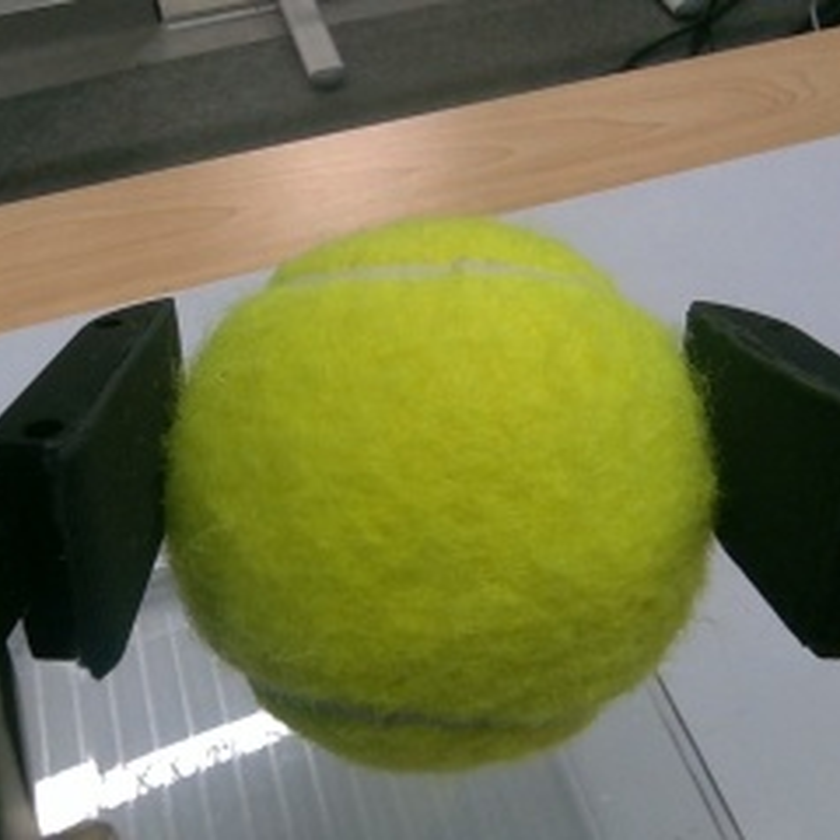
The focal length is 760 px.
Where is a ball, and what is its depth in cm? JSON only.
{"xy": [435, 502], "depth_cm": 8.2}
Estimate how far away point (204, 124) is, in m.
1.405
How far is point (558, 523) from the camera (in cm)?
8.3
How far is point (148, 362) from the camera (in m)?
0.096
